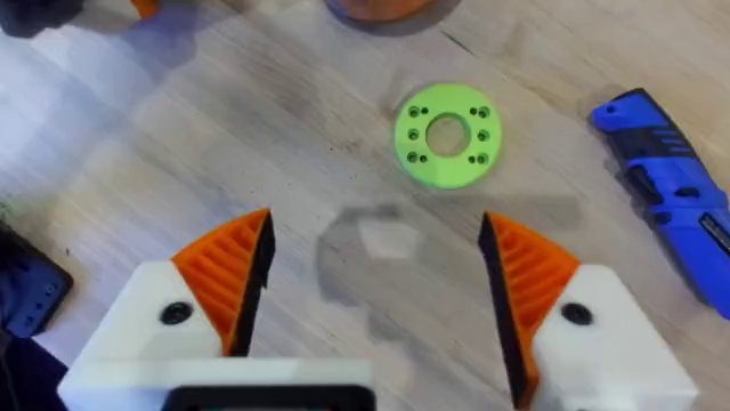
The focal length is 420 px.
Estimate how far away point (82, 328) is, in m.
0.392
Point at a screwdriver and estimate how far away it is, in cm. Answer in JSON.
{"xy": [667, 183], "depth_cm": 31.9}
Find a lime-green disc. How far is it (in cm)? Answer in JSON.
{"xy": [447, 135], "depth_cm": 36.3}
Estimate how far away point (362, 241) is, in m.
0.372
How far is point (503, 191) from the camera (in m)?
0.363
